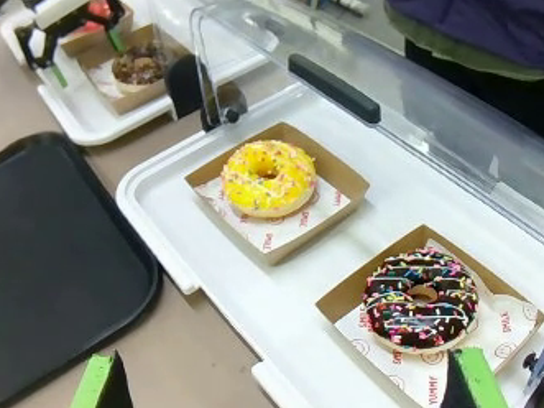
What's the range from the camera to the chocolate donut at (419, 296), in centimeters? 46.6 centimeters
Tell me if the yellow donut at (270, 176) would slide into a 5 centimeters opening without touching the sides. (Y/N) N
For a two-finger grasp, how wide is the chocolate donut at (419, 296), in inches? 3.6 inches
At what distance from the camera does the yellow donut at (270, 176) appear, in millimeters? 600 millimeters
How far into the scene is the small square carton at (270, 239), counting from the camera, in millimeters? 558 millimeters
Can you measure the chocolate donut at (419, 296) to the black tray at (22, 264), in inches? 16.0 inches
